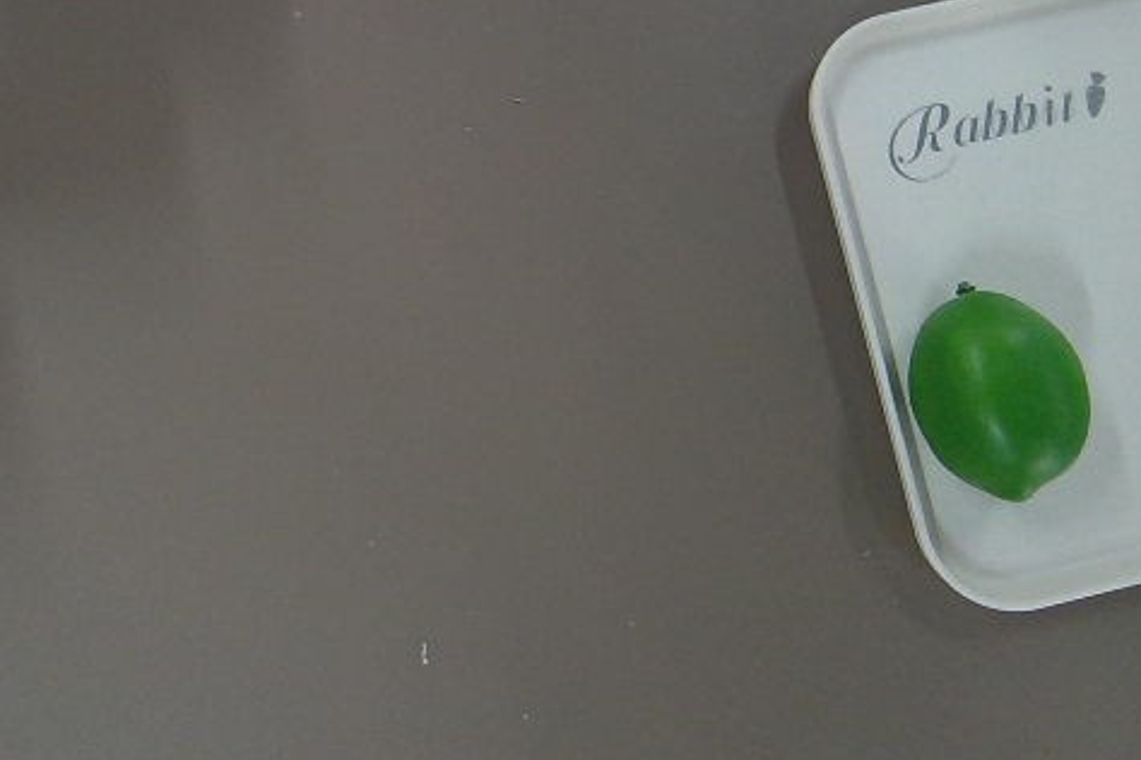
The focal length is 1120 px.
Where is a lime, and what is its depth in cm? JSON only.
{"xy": [997, 395], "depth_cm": 37.1}
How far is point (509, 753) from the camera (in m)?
0.406
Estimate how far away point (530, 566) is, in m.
0.411
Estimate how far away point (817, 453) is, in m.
0.414
